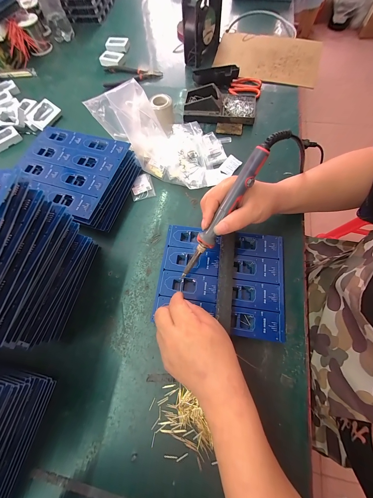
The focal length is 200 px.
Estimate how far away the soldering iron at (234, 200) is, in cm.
26.4
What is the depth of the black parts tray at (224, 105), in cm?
45.2
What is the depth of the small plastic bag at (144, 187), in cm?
40.4
